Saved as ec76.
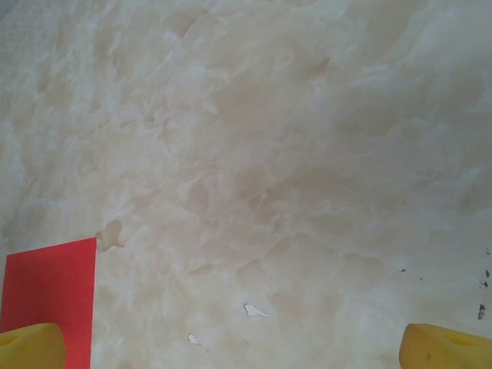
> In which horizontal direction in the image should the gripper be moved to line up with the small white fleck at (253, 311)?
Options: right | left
right
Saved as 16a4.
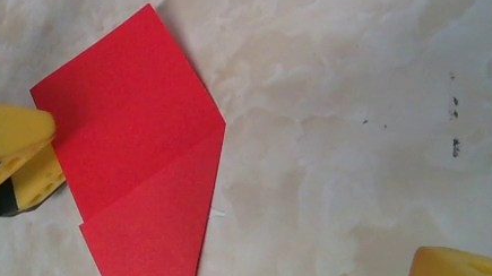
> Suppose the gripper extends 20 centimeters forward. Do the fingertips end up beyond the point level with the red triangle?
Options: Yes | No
Yes
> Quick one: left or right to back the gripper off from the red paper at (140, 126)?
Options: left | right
right
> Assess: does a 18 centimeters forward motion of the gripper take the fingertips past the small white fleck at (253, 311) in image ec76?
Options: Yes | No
Yes
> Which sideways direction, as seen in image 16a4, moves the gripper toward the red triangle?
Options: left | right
left
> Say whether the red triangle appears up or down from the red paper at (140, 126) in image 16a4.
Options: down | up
down
